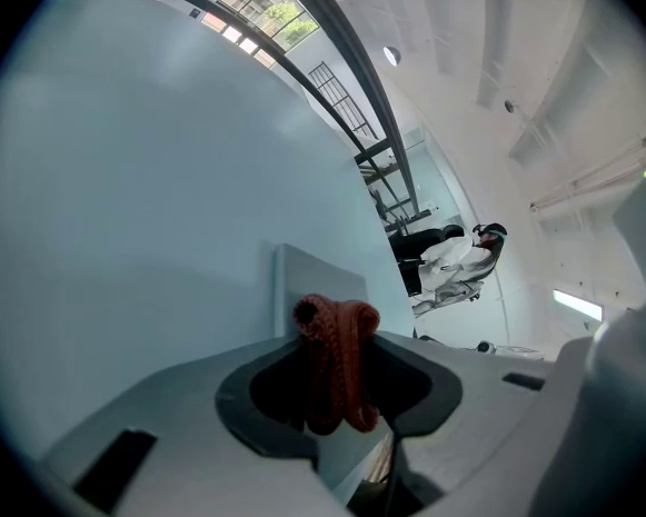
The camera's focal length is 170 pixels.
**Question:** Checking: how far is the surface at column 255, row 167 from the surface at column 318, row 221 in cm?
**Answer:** My estimate is 11.0 cm.

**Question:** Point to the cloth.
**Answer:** column 336, row 359

